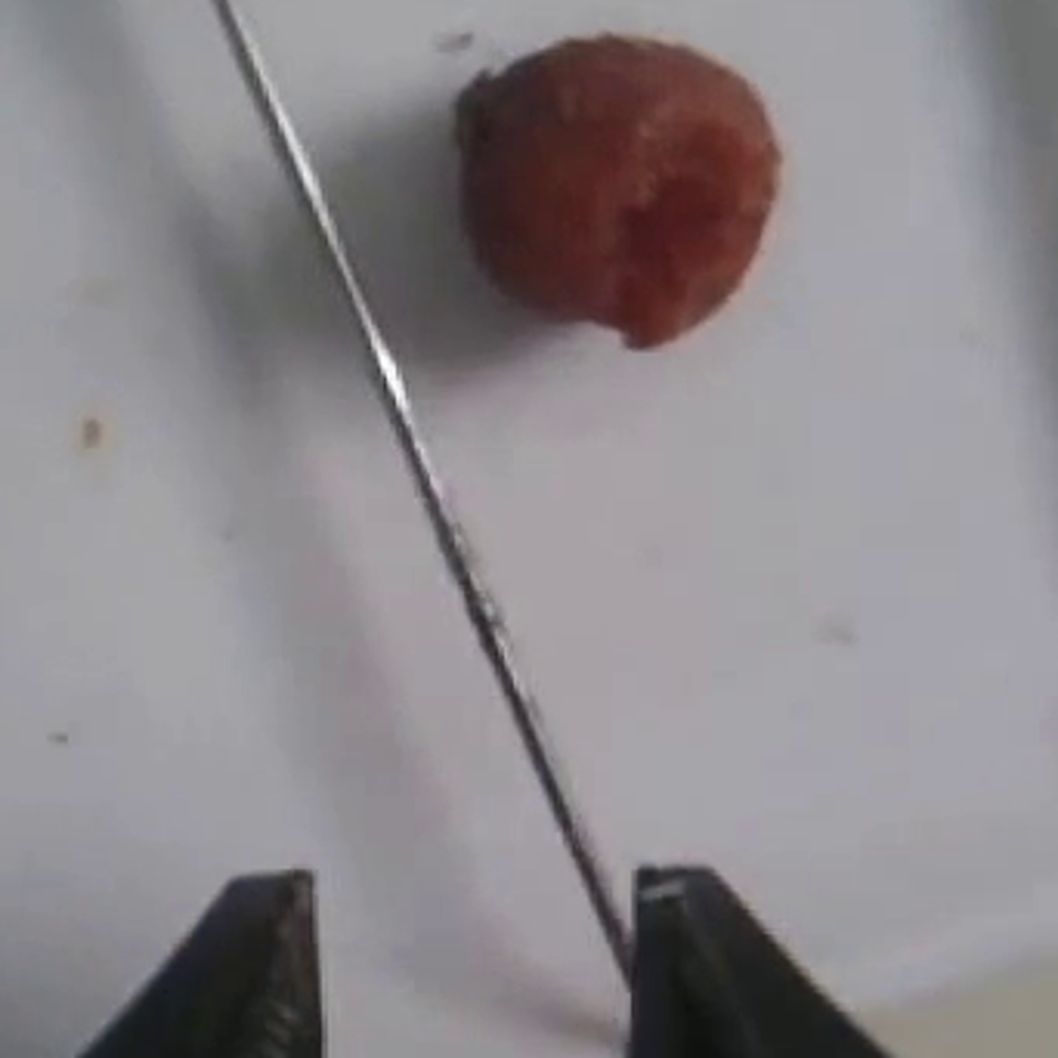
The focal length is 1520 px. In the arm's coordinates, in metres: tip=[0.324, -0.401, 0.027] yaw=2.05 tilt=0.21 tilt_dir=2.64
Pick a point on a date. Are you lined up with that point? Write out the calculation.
Date: pixel (617, 174)
Going straight down, the gripper lands at: (414, 811)
Offset right in the image: about 0.014 m
Offset up in the image: about 0.062 m
Image right, in the arm's axes = (cos(yaw), sin(yaw)) = (cos(2.05), sin(2.05)) = (-0.461, 0.887)
Image up, in the arm's axes = (-sin(yaw), cos(yaw)) = (-0.887, -0.461)
Move = offset right * image right + offset up * image up = 0.014 * (-0.461, 0.887) + 0.062 * (-0.887, -0.461) = (-0.061, -0.016) m
Target = tip + move = (0.324, -0.401) + (-0.061, -0.016) = (0.263, -0.417) m
Length of the move = sqrt((-0.061)^2 + (-0.016)^2) = 0.063 m
Lined up (within 0.02 m)? 0.063 >= 0.02, so no
